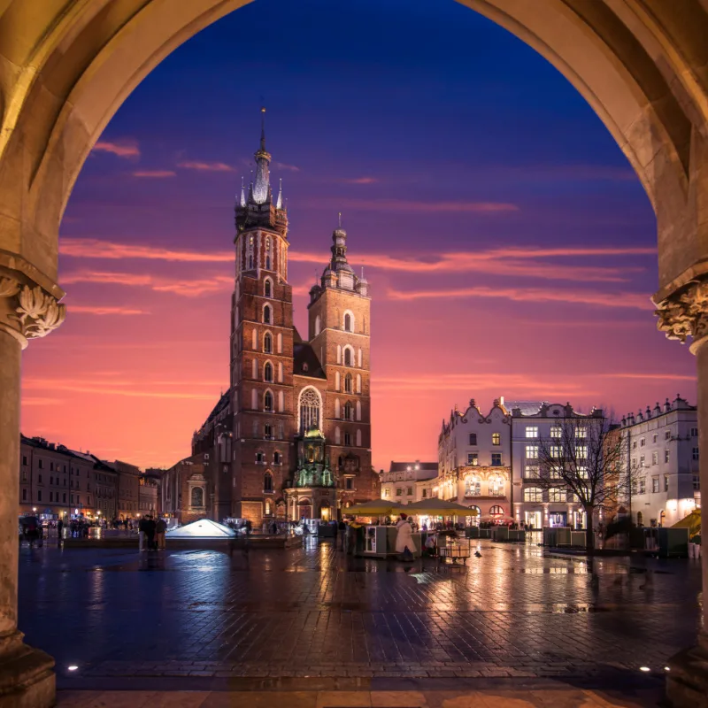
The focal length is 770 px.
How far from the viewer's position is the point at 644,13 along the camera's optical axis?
6676 mm

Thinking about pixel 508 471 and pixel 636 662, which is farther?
pixel 508 471

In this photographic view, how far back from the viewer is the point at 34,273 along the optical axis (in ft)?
21.8

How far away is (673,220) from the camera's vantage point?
23.8 feet

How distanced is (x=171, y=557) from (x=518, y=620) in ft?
64.8

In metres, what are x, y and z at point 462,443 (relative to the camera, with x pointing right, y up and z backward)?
(11.19, -9.27, -79.38)

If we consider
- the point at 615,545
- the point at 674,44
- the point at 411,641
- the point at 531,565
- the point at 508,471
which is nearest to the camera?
the point at 674,44

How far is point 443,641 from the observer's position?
387 inches

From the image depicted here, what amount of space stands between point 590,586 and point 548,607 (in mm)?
4740

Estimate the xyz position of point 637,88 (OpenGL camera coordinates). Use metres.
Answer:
(2.74, 2.56, -7.43)

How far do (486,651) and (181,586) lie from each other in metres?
9.79

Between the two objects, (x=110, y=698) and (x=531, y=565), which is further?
(x=531, y=565)

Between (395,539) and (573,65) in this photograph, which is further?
(395,539)

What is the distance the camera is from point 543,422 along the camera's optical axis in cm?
7844

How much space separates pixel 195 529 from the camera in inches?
1640

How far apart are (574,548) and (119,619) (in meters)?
27.6

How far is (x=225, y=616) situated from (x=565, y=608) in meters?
5.86

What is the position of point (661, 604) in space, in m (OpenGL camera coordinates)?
(5.66, -4.61, -14.15)

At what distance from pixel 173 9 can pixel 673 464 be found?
5461cm

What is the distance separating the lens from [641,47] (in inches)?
292

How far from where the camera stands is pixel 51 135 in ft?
23.1

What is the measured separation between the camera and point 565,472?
3628 centimetres

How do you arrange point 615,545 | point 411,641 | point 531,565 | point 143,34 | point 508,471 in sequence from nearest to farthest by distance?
point 143,34 → point 411,641 → point 531,565 → point 615,545 → point 508,471
